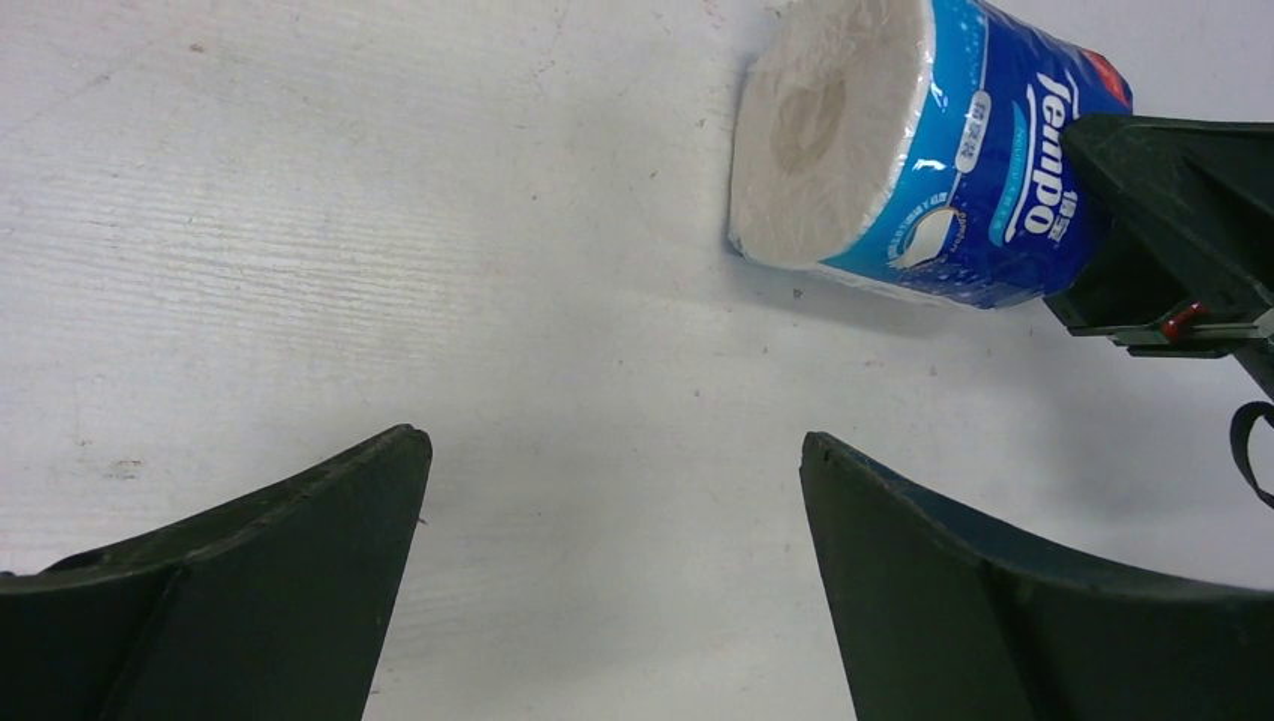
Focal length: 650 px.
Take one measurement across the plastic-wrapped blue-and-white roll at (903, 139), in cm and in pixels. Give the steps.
True size ≈ 12.3 cm
Edges: (741, 109), (1069, 170)
Size in the image = √((1069 - 741)² + (170 - 109)²) = 334 px
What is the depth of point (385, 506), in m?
0.126
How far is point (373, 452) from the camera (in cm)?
12.2
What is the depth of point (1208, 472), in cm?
44.1
